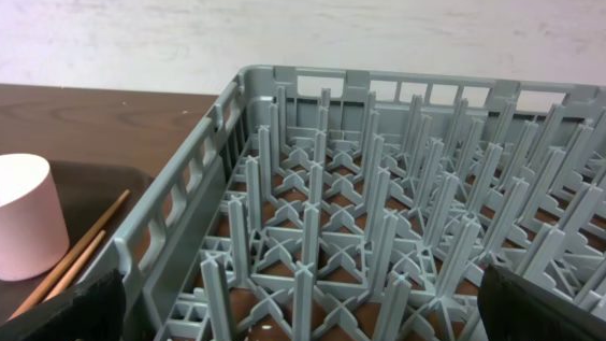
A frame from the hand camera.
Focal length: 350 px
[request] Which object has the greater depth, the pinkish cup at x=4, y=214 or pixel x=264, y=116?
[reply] pixel x=264, y=116
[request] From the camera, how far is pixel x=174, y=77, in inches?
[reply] 23.9 in
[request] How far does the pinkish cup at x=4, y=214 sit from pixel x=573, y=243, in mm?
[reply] 460 mm
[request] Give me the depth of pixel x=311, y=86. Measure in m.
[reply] 0.472 m
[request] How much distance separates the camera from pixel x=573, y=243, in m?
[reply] 0.314 m
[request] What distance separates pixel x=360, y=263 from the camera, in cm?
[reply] 29.8 cm
